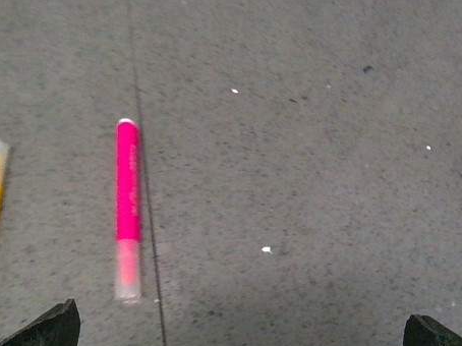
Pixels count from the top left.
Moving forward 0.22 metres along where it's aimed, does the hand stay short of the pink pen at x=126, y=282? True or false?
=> false
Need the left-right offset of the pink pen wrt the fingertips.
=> left 0.060 metres
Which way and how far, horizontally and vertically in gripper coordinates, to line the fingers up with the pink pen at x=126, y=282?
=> left 0.060 metres, down 0.084 metres
